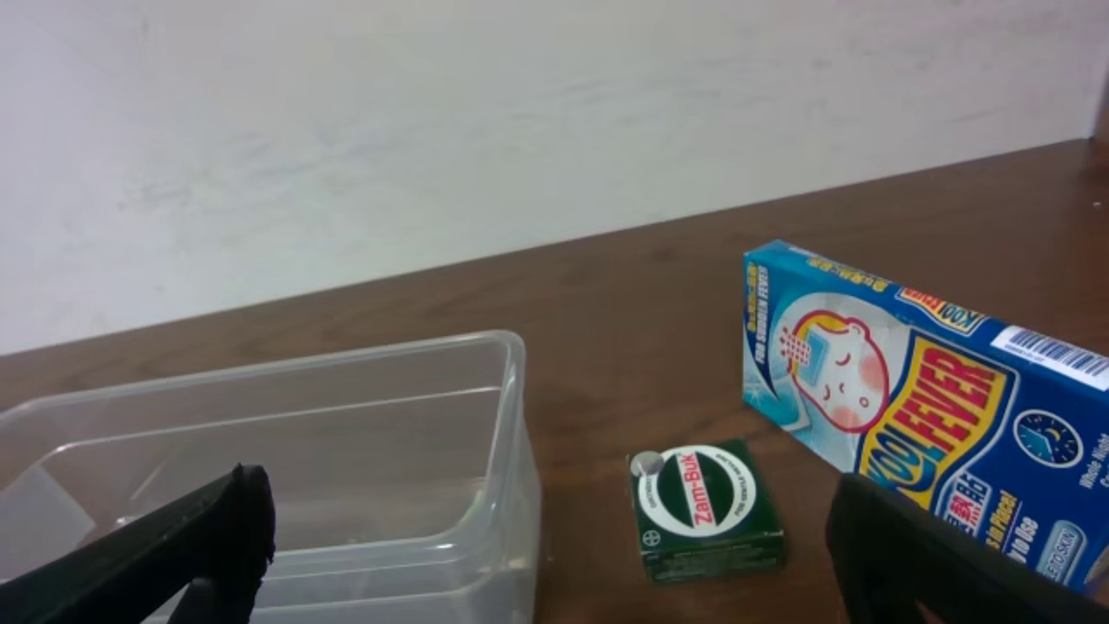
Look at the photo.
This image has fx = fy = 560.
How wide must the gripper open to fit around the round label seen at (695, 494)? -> It's about 0.055 m across.
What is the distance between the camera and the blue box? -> Maybe 0.225 m.
